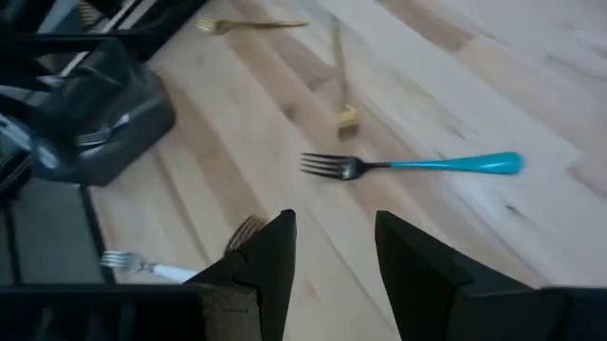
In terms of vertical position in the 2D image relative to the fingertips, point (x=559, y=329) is further down.
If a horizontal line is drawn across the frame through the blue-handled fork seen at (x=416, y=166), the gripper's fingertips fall below it.
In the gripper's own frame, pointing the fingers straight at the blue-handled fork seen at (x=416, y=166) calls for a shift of 9.4 cm to the right and 4.5 cm down.
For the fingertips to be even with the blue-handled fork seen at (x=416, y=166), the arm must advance 18.9 cm.
